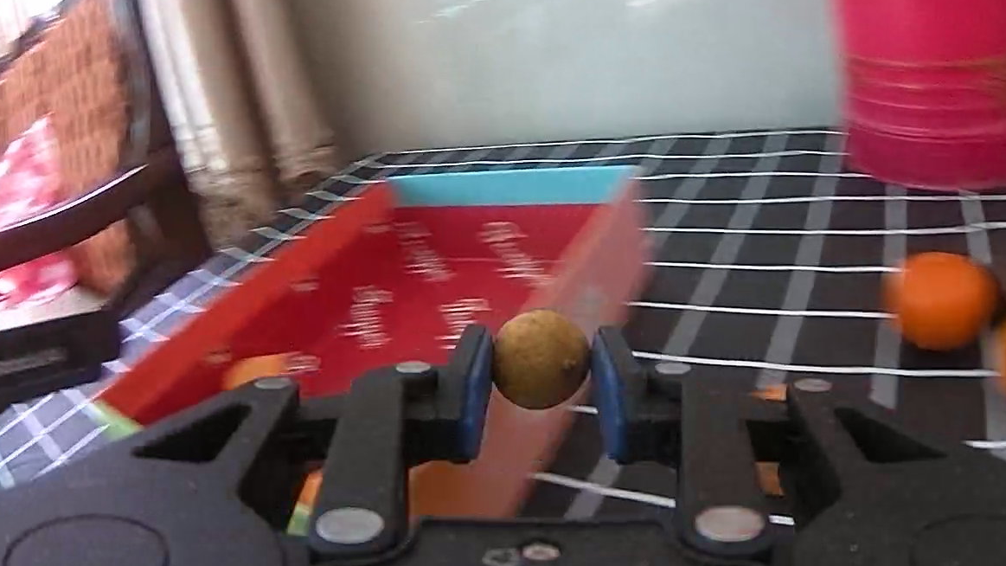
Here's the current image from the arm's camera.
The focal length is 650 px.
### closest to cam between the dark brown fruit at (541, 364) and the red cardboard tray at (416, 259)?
The dark brown fruit

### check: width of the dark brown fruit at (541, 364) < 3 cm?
Yes

